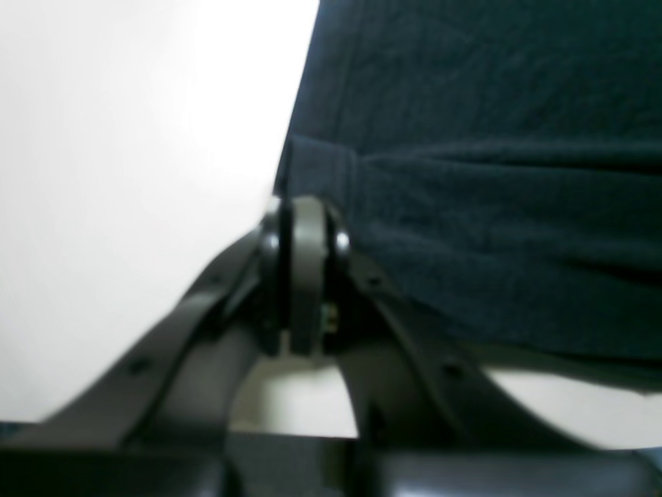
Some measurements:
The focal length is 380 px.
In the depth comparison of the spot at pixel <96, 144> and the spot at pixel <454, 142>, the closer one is the spot at pixel <96, 144>.
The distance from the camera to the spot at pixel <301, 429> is 0.162 m.
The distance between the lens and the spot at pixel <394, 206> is 0.170 m.
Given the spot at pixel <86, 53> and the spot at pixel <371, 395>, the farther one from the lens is the spot at pixel <86, 53>.
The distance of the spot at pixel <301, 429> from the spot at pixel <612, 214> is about 0.177 m.
